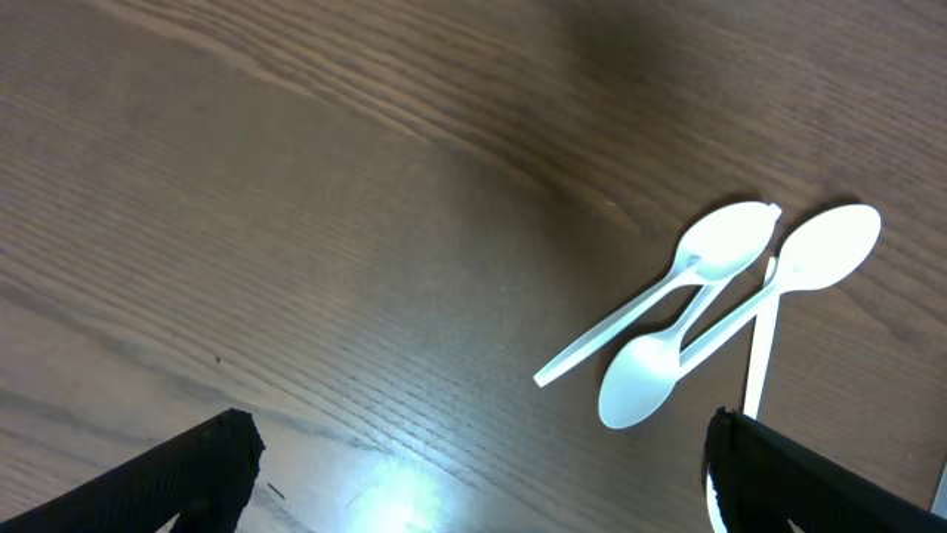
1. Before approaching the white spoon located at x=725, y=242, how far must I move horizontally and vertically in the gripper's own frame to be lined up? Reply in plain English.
The in-plane displacement from the gripper axis to the white spoon located at x=725, y=242 amounts to 15.0cm to the right and 4.1cm down.
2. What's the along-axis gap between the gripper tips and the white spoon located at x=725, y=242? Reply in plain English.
The remaining forward travel before the fingers are even with the white spoon located at x=725, y=242 is 19.5cm.
